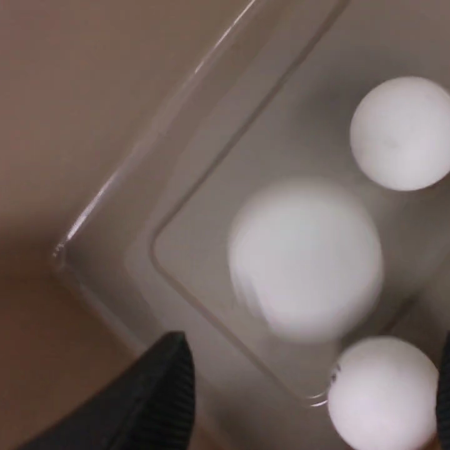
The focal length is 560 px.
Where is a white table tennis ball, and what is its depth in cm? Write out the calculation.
Pixel: (407, 125)
Edges: (366, 175), (448, 93)
Size in the image = √((448 − 366)² + (175 − 93)²) = 116 px
Actual size ≈ 4.1 cm
Distance = focal length × actual size / size in the image = 560 × 4.1 / 116 = 19.8 cm
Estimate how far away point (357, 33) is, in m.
0.240
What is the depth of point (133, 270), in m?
0.249
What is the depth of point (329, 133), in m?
0.238
